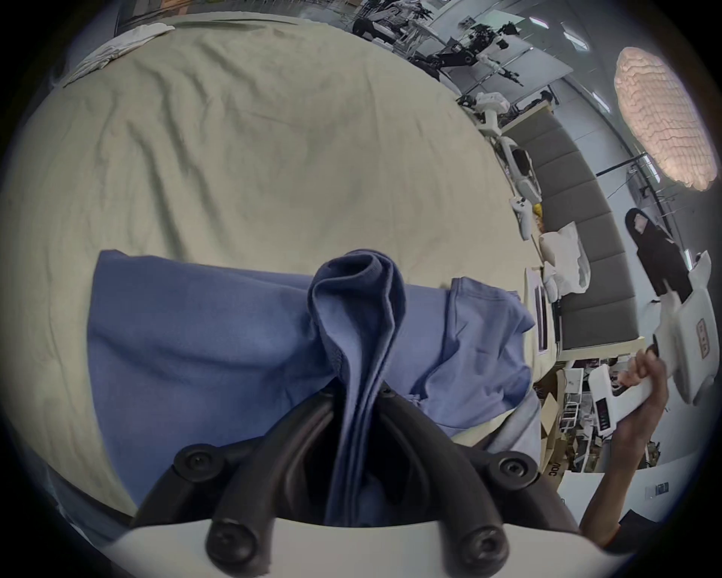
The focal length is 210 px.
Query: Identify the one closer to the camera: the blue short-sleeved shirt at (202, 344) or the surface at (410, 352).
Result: The blue short-sleeved shirt at (202, 344)
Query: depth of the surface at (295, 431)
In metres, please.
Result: 0.061 m
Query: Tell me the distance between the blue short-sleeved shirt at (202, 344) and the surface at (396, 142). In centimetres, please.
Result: 29.0 cm
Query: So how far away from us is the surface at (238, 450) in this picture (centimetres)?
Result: 4.8 cm
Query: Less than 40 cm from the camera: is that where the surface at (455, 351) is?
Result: Yes
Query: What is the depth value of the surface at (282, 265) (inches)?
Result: 5.1 in
